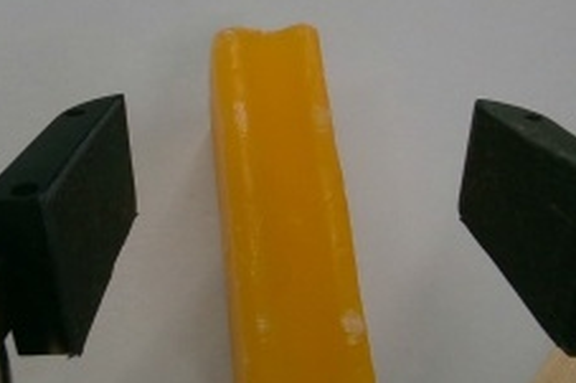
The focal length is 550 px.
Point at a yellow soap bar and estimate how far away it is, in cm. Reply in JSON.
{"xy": [300, 343], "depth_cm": 12.1}
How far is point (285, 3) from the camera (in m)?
0.228
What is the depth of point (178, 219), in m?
0.195
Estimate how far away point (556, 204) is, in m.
0.082
